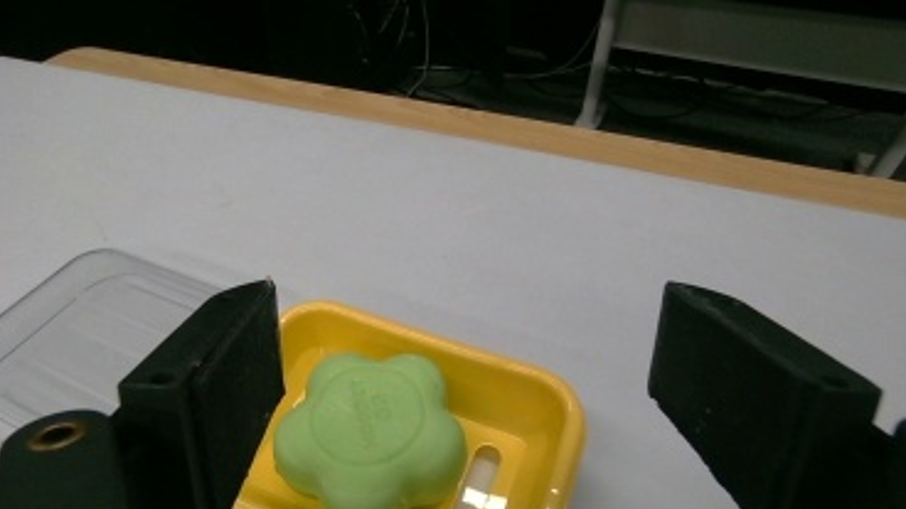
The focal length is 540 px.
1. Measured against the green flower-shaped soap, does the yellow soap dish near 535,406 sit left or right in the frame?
Right.
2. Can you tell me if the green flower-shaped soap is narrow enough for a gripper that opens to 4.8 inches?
Yes.
